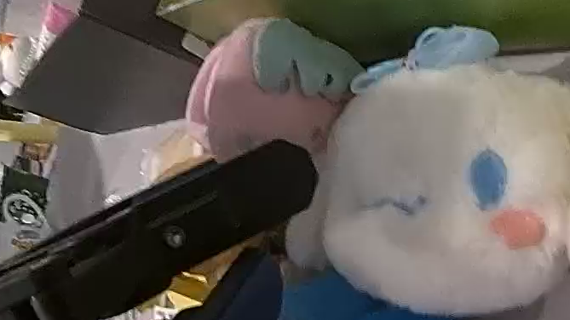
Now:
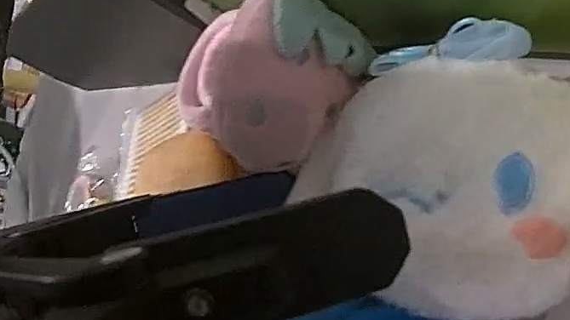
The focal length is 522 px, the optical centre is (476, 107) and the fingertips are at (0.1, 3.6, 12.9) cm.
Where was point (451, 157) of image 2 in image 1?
[426, 162]
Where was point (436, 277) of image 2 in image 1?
[428, 275]
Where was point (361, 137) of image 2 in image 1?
[346, 154]
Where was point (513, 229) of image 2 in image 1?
[492, 223]
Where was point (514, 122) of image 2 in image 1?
[481, 121]
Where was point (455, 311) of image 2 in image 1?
[451, 306]
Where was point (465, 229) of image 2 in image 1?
[447, 228]
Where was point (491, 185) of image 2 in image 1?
[466, 184]
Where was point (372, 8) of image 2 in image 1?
[353, 28]
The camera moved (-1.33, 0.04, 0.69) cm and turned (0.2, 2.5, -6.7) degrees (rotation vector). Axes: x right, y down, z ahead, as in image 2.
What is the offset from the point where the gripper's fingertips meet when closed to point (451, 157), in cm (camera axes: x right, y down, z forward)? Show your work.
Same point in image 1: (426, 162)
Lens distortion: small
Without the rotation = (426, 162) rotated by (-0.2, -2.5, 6.7) degrees = (397, 157)
Parallax in x = 397 - 451 = -54 px
Pixels from centre = 397 - 476 = -79 px
Depth = (focal length · move right - pixels from centre · move ahead) / parallax = (522 · (-1.33) - (-79) · 0.69) / (-54) = (-694.26 - (-54.51)) / (-54) = -639.75 / (-54) = 11.8 cm
Right of the camera = (x - centre x) · depth / focal length = (451 - 476) · 11.8 / 522 = -0.6 cm
Down from the camera = (y - centre y) · depth / focal length = (157 - 107) · 11.8 / 522 = 1.1 cm
From the fingertips = (right, down, depth) - fingertips = (-0.6, 1.1, 11.8) - (0.1, 3.6, 12.9) = (-0.7, -2.5, -1.1) cm
Is that point where the fingertips would close? no
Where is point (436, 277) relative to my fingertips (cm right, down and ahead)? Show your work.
Same point in image 1: (428, 275)
Lens distortion: small
Without the rotation = (428, 275) rotated by (-0.2, -2.5, 6.7) degrees = (385, 270)
Parallax in x = 385 - 436 = -51 px
Pixels from centre = 385 - 476 = -91 px
Depth = (focal length · move right - pixels from centre · move ahead) / parallax = (522 · (-1.33) - (-91) · 0.69) / (-51) = (-694.26 - (-62.79)) / (-51) = -631.47 / (-51) = 12.4 cm
Right of the camera ≈ -1.0 cm
Down from the camera ≈ 4.2 cm
From the fingertips = (right, down, depth) - fingertips = (-1.0, 4.2, 12.4) - (0.1, 3.6, 12.9) = (-1.1, 0.6, -0.5) cm
Is that point where the fingertips would close? yes
